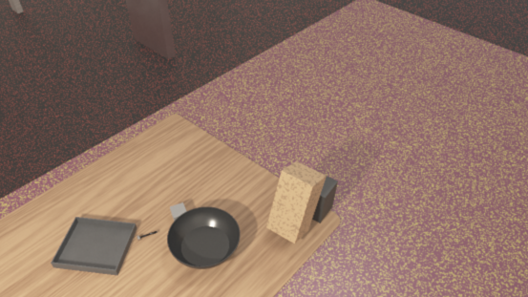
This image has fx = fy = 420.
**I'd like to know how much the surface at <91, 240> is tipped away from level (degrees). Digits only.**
0

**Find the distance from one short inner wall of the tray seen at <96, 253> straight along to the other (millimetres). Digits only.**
86

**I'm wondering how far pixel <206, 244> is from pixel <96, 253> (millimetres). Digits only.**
151

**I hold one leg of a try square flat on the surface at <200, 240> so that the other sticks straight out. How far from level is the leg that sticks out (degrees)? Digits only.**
90

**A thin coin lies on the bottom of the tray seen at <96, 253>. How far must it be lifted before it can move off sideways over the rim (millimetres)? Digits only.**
11

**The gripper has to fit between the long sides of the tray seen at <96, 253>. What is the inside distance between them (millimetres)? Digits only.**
75

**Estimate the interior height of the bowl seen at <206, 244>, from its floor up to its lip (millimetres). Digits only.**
25

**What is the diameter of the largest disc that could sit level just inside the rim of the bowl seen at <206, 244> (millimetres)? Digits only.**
97

